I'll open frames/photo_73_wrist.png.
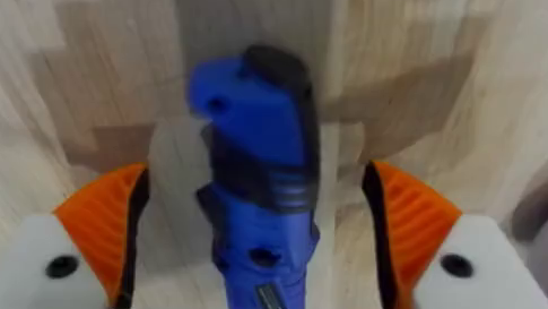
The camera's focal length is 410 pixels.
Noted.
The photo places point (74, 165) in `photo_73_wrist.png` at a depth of 7.6 inches.
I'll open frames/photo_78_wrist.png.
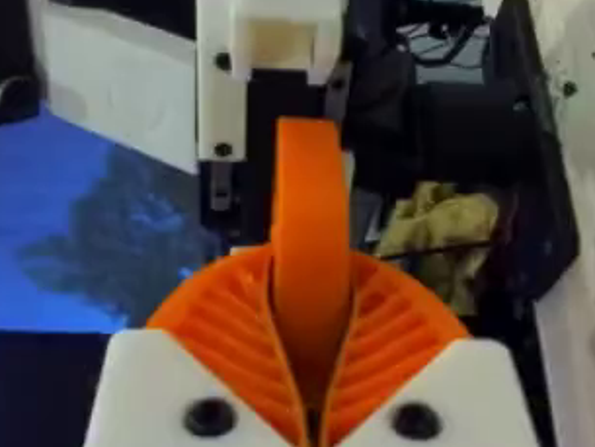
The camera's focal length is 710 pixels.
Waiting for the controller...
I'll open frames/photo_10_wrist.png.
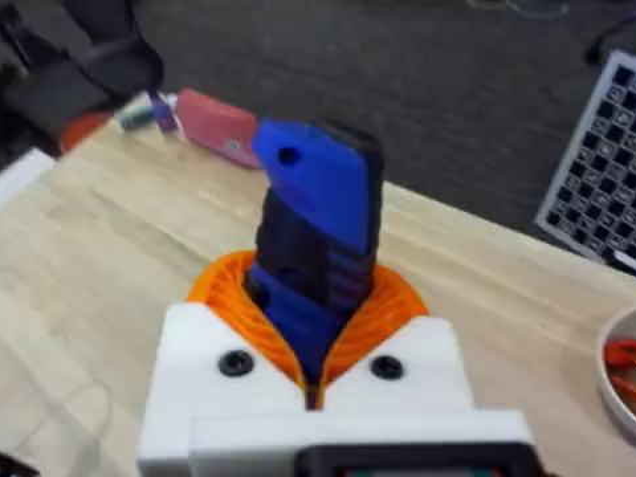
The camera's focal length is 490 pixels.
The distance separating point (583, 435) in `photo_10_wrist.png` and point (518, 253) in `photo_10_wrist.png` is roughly 9.5 inches.
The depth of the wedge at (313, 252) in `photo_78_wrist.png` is 6.6 inches.
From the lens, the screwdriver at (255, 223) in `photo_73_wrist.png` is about 6.8 inches away.
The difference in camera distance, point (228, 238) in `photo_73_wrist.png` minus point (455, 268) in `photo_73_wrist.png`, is 2.9 inches.
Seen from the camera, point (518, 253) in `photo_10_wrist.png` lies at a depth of 26.5 inches.
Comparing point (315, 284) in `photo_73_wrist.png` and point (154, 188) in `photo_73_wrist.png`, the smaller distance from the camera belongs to point (154, 188) in `photo_73_wrist.png`.
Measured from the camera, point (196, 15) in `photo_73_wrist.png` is 6.1 inches away.
